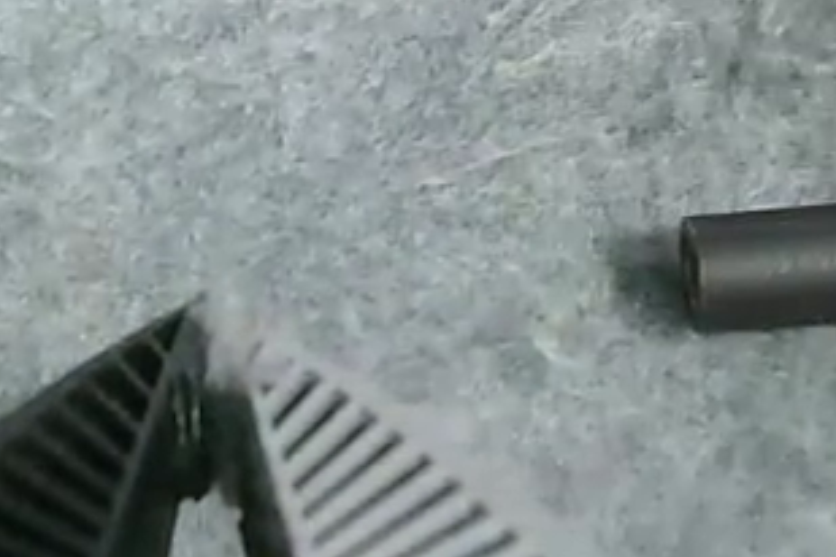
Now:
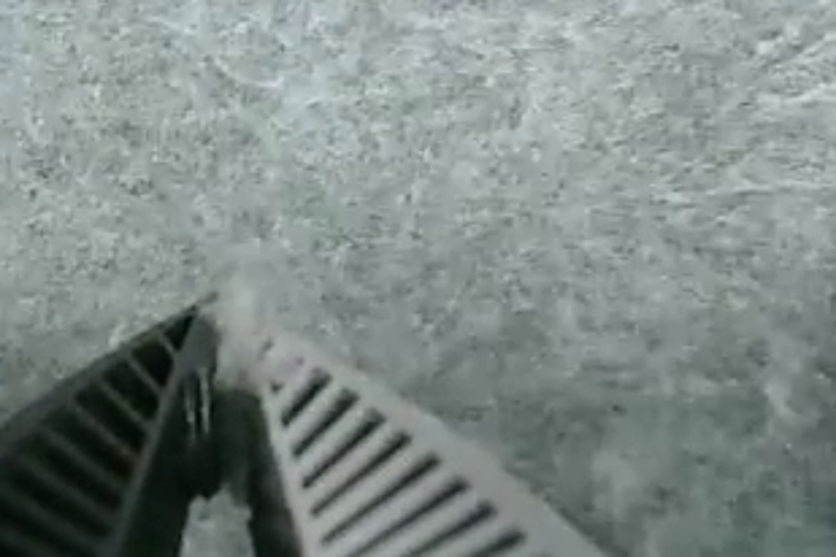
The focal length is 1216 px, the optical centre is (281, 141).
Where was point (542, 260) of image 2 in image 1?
[324, 270]
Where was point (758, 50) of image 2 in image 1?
[489, 21]
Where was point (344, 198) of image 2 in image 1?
[131, 254]
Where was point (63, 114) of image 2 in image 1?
out of view
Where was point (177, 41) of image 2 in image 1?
out of view
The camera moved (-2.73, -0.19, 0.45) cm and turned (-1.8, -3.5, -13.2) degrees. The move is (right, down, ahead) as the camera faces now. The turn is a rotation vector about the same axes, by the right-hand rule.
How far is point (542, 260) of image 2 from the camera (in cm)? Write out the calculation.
Match in image 1: (324, 270)
Lens distortion: small
Without the rotation = (324, 270) rotated by (1.8, 3.5, 13.2) degrees = (371, 247)
Shift in x = 371 − 542 = -171 px
Pixels from centre = 371 − 281 = 90 px
Depth = (focal length × move right − pixels from centre × move ahead) ÷ shift = (1216 × (-2.73) − 90 × 0.45) ÷ (-171) = (-3319.68 − 40.5) ÷ (-171) = -3360.18 ÷ (-171) = 19.7 cm
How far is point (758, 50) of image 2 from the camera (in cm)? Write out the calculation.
Match in image 1: (489, 21)
Lens distortion: small
Without the rotation = (489, 21) rotated by (1.8, 3.5, 13.2) degrees = (593, 41)
Shift in x = 593 − 758 = -165 px
Pixels from centre = 593 − 281 = 312 px
Depth = (focal length × move right − pixels from centre × move ahead) ÷ shift = (1216 × (-2.73) − 312 × 0.45) ÷ (-165) = (-3319.68 − 140.4) ÷ (-165) = -3460.08 ÷ (-165) = 21.0 cm
